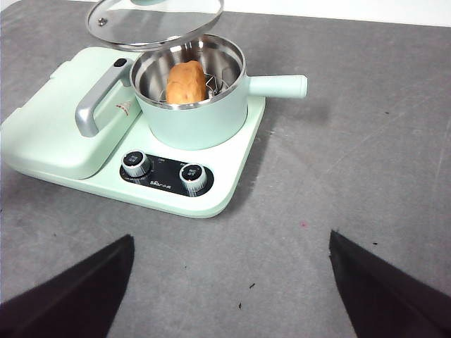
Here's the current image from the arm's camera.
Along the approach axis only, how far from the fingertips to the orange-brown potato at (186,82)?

That'd be 31.9 cm.

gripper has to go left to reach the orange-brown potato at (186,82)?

yes

